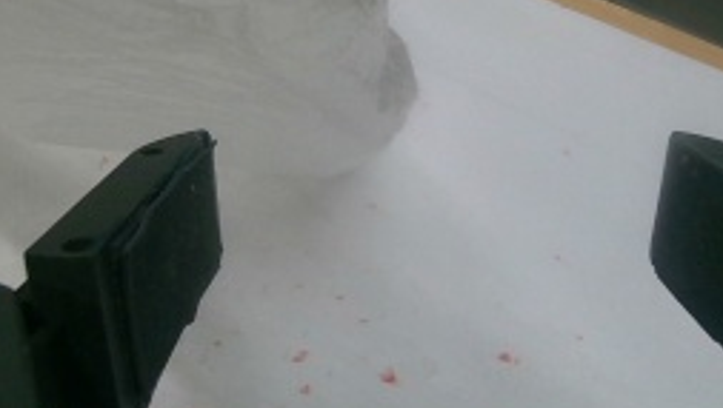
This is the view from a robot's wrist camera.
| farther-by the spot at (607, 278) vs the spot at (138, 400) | 158 millimetres |
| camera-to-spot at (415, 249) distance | 227 millimetres |
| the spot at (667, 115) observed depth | 330 millimetres |
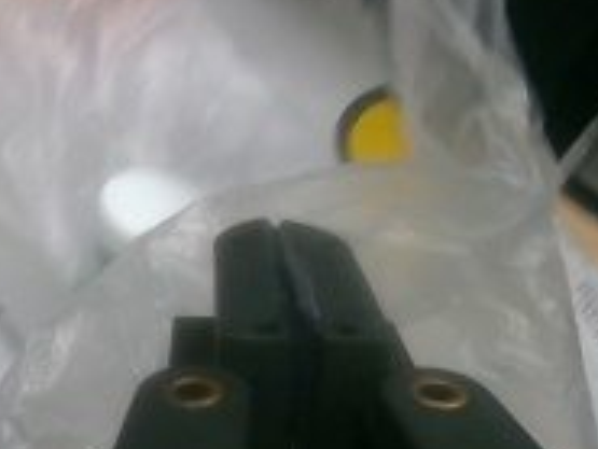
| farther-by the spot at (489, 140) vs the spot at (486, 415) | 97 millimetres |
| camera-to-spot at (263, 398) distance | 81 millimetres |
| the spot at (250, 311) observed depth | 87 millimetres |
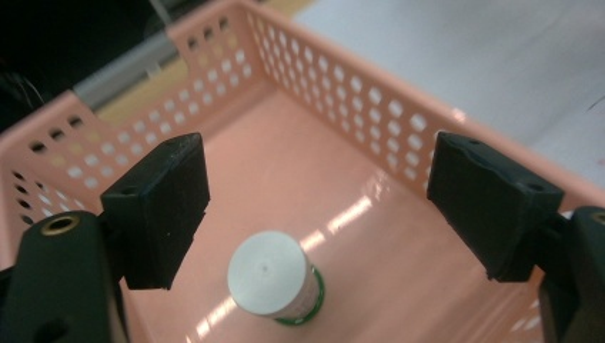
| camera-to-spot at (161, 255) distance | 76 millimetres |
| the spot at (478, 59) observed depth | 268 millimetres |
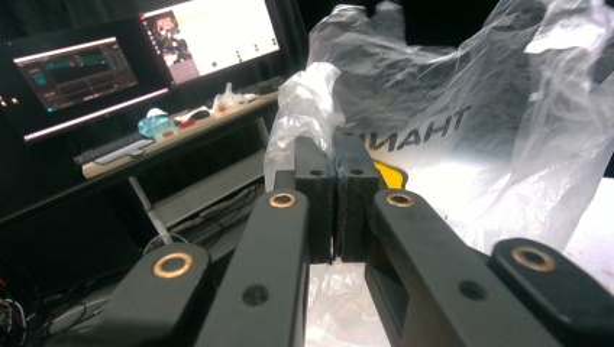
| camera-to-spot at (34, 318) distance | 1404 millimetres |
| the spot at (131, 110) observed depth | 1479 millimetres |
